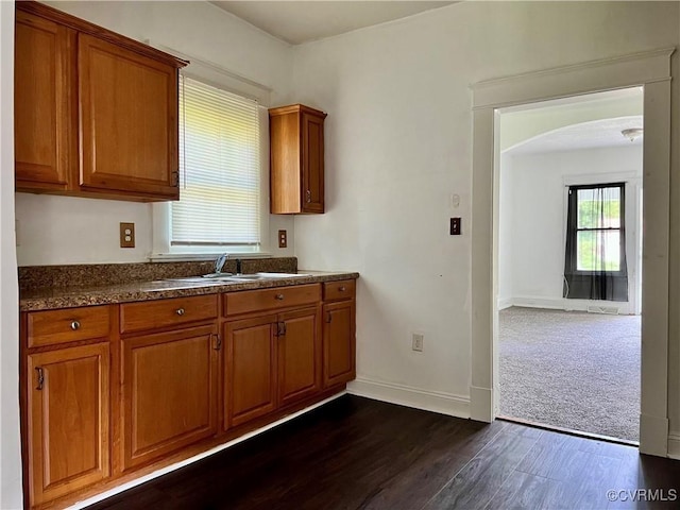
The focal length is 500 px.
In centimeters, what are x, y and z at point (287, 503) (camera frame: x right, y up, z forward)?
(-23, -107, 216)

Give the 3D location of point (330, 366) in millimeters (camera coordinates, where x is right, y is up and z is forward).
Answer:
(-63, -771, 3473)

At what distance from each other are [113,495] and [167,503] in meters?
0.27

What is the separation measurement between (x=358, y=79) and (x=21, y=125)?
231 centimetres

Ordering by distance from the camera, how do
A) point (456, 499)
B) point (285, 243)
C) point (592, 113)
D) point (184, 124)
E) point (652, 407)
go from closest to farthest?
point (456, 499)
point (652, 407)
point (184, 124)
point (285, 243)
point (592, 113)

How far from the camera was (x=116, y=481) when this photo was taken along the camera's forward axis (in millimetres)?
2193

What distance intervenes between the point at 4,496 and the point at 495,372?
2.60 m

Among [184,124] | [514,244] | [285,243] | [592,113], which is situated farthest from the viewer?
[514,244]

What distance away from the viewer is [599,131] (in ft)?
21.5

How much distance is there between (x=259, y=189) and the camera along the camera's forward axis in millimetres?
3695

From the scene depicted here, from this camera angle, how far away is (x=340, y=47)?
375 centimetres

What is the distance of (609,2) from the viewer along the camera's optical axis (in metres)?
2.74

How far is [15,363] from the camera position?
5.88 ft

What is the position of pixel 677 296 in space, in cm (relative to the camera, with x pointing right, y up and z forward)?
(175, -22, 260)

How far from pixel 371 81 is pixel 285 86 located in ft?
2.41

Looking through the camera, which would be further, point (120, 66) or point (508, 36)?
point (508, 36)

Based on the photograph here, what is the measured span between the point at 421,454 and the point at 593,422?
3.99ft

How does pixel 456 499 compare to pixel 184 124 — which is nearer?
pixel 456 499

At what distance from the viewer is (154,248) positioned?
2.93 metres

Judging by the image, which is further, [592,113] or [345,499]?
[592,113]

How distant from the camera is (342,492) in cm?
225

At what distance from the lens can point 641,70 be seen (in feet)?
8.71

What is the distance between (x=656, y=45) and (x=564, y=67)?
44 centimetres
